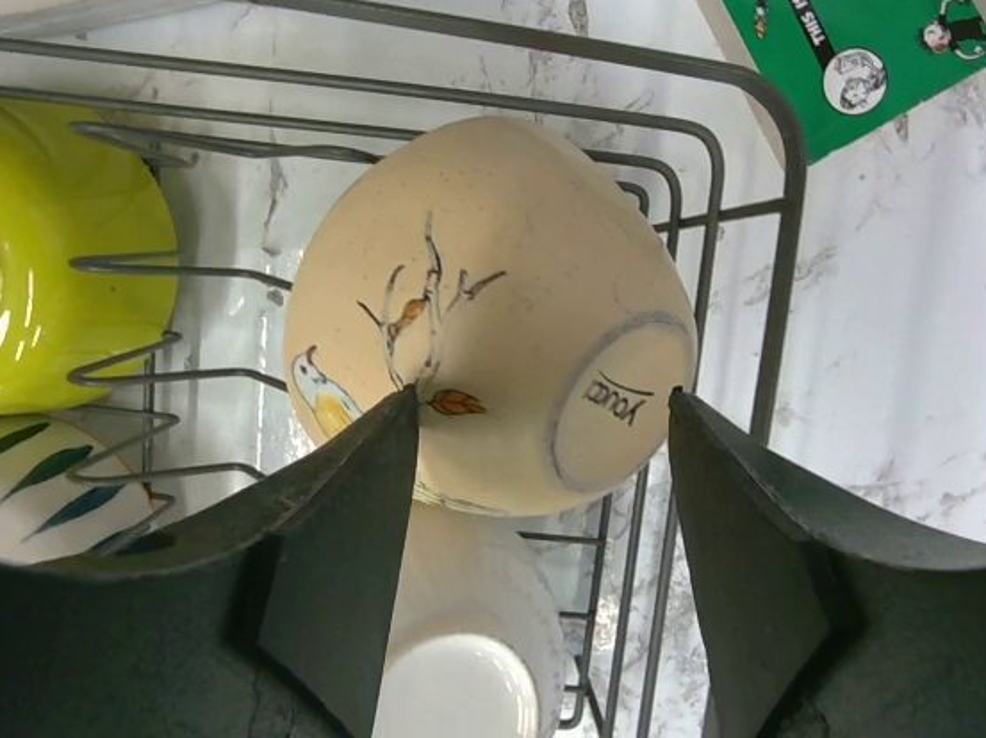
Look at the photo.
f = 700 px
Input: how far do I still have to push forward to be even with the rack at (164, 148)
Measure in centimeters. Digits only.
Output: 13.6
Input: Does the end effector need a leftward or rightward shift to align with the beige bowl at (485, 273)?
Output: left
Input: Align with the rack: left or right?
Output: left
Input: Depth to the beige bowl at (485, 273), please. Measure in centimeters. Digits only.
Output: 14.8
